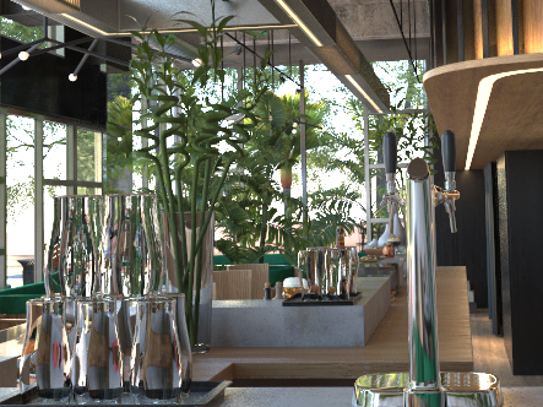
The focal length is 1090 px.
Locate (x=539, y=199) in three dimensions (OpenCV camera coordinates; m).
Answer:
(2.44, -0.04, 9.84)

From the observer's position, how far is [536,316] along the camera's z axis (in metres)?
9.85

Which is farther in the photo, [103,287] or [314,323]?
[314,323]

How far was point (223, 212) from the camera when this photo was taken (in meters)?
13.1

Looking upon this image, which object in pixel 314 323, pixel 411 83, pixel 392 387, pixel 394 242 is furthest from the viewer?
pixel 411 83

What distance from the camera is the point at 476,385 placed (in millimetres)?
2098

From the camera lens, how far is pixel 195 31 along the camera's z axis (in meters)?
4.47

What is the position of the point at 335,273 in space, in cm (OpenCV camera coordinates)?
(25, 27, 421)

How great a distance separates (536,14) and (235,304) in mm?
1651

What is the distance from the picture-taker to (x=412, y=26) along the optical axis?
1547 centimetres

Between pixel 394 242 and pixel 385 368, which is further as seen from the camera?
pixel 394 242

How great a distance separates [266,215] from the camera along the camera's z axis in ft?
43.2

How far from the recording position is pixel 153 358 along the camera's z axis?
6.98ft

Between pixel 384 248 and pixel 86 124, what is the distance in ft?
20.2

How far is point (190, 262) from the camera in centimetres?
401

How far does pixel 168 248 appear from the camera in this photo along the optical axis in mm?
4034

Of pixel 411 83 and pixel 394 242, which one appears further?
pixel 411 83

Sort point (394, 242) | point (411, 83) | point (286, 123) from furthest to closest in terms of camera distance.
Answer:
point (411, 83) → point (286, 123) → point (394, 242)

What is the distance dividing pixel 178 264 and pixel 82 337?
1845 millimetres

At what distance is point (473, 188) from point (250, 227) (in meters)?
4.58

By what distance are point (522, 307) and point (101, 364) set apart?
26.8 ft

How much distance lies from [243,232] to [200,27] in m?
8.70

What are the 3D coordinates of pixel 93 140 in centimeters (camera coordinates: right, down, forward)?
(-207, -74, 1276)
